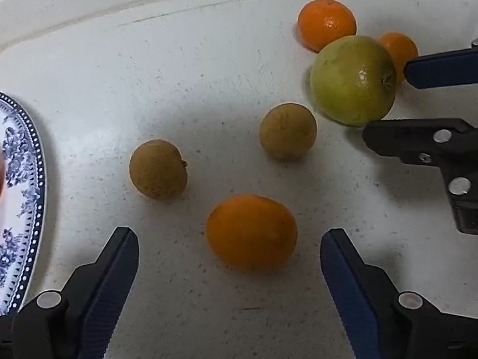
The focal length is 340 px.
(1) In the camera image, the green fruit at (354,73) is present on which side of the orange at (249,231): right or left?
Solution: right
(2) Which of the image's two halves, right or left, should you print if you want the green fruit at (354,73) in the print?
Solution: right
